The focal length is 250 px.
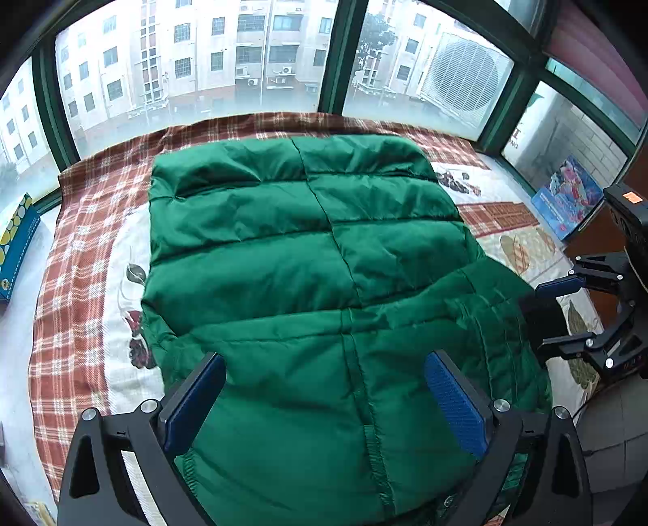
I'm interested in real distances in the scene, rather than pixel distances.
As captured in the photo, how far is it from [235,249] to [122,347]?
164 millimetres

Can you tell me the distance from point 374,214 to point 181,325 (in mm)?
232

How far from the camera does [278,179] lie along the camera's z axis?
0.945ft

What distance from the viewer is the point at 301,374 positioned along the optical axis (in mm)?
171

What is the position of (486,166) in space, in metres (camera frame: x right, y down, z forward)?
(0.478, -0.335, 0.559)

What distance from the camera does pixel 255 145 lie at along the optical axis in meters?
0.297

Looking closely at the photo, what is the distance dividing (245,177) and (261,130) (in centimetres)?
21.2

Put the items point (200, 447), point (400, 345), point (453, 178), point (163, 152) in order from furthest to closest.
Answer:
point (453, 178) → point (163, 152) → point (400, 345) → point (200, 447)

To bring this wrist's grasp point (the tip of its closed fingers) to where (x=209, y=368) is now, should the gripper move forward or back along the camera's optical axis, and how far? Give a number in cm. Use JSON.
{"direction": "back", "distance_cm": 4.2}

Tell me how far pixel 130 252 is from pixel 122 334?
112mm

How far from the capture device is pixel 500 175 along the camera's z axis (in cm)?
56.2

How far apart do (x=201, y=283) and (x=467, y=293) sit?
259 mm

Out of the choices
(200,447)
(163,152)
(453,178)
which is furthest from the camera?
(453,178)

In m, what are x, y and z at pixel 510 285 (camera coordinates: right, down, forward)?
(0.224, 0.007, 0.237)

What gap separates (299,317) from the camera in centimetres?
19.8

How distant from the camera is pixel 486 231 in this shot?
36.9 centimetres

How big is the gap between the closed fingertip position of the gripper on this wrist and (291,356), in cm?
5.5

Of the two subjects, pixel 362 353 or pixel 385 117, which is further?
pixel 385 117

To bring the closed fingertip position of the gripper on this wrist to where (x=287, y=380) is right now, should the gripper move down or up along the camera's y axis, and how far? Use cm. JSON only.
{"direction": "down", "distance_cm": 3.7}

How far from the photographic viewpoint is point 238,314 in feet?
0.634

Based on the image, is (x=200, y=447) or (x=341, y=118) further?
(x=341, y=118)

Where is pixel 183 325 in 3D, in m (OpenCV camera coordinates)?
(-0.118, 0.038, 0.183)

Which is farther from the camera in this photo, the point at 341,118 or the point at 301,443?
the point at 341,118

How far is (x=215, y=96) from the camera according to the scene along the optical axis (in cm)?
33.7

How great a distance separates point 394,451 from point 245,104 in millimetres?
562

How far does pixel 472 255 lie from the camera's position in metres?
0.282

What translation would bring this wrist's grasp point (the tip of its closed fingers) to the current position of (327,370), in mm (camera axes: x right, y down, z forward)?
(3, 32, 45)
